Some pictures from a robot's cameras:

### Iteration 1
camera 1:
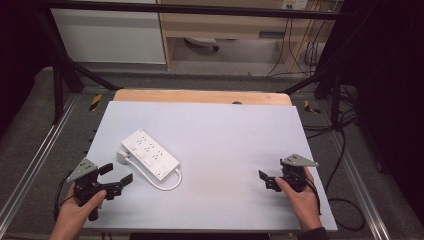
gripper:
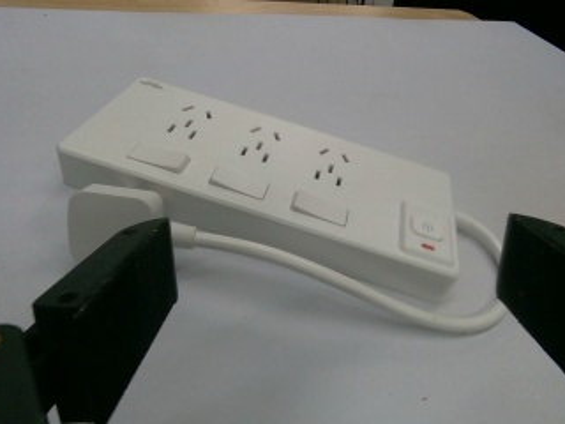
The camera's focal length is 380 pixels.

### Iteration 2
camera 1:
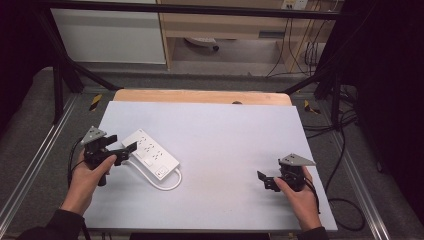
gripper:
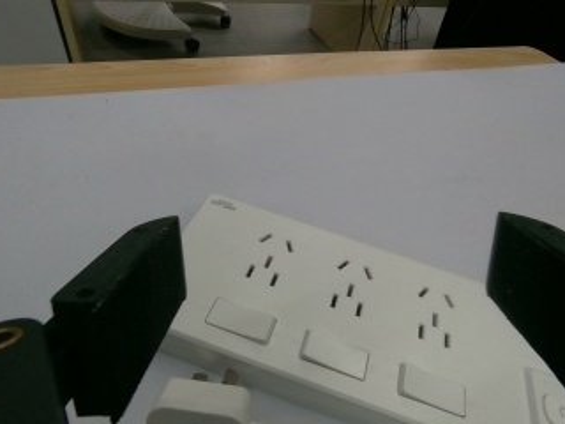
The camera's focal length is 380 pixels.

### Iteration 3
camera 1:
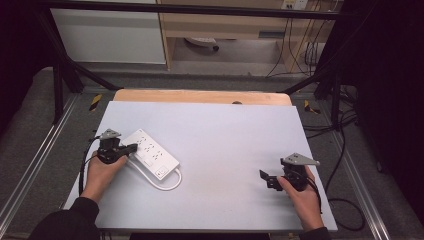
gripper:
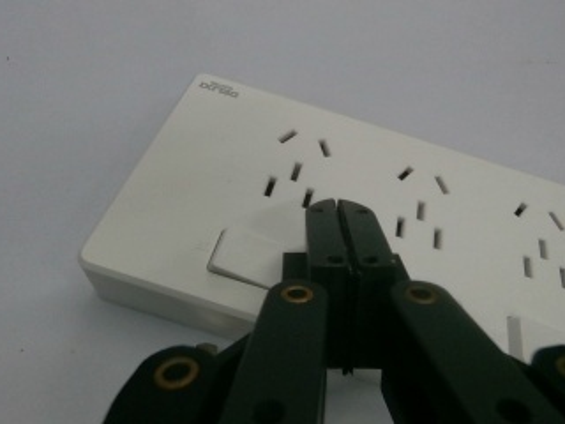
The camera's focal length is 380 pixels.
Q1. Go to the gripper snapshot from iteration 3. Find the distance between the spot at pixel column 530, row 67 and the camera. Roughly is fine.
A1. 0.23 m

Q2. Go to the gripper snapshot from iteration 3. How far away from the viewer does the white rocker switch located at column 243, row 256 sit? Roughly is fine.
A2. 0.11 m

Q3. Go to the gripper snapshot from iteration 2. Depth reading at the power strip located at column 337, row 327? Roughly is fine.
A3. 0.18 m

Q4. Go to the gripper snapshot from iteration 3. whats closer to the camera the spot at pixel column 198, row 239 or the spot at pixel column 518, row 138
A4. The spot at pixel column 198, row 239

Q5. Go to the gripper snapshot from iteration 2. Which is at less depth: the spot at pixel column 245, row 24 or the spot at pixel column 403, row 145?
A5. The spot at pixel column 403, row 145

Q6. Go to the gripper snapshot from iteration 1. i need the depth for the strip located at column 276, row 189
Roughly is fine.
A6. 0.20 m

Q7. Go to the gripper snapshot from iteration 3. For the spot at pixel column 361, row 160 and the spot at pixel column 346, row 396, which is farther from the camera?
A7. The spot at pixel column 361, row 160

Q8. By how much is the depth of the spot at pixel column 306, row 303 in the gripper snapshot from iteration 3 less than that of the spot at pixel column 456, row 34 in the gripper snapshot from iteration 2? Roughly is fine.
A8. 1.15 m

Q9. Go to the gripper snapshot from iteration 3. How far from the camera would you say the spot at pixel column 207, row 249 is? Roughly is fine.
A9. 0.11 m

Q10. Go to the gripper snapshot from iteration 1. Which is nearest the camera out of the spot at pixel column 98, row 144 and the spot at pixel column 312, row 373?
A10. The spot at pixel column 312, row 373

